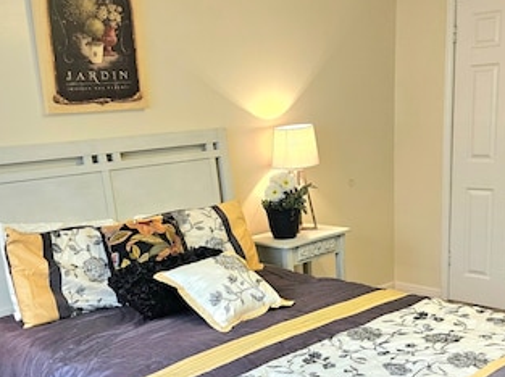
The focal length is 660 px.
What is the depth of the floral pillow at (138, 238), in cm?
287.3
